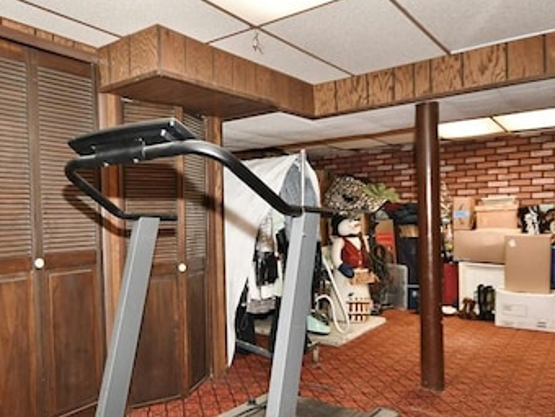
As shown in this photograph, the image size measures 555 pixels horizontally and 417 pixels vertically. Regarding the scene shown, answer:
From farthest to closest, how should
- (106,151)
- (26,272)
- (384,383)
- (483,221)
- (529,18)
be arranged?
(483,221)
(384,383)
(529,18)
(26,272)
(106,151)

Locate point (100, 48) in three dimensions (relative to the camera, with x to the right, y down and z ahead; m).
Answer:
(-1.22, -1.09, 3.04)

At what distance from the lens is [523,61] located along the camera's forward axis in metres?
3.51

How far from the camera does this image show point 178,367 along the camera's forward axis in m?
3.49

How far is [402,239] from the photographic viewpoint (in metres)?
7.34

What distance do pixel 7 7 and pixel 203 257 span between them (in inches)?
90.4

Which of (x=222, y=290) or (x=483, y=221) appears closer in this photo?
(x=222, y=290)

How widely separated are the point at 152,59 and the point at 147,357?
82.1 inches

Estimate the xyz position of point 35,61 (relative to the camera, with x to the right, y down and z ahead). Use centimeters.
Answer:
(-148, -90, 266)

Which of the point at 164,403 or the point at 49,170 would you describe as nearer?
the point at 49,170

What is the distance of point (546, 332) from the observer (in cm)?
589

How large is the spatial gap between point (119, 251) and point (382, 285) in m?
4.97

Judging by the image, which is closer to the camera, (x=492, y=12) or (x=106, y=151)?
(x=106, y=151)

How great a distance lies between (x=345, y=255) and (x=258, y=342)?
56.8 inches

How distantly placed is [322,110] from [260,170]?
804 millimetres

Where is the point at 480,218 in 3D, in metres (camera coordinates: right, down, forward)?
(2.70, 0.15, 6.80)

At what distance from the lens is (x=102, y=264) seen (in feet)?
9.89

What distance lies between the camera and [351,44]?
11.0 feet

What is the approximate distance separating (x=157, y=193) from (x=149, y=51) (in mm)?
1049

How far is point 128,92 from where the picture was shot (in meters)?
3.12

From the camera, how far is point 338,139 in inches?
249

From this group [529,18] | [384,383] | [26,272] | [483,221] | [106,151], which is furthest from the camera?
[483,221]

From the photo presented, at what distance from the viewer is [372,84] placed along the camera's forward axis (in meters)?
4.07
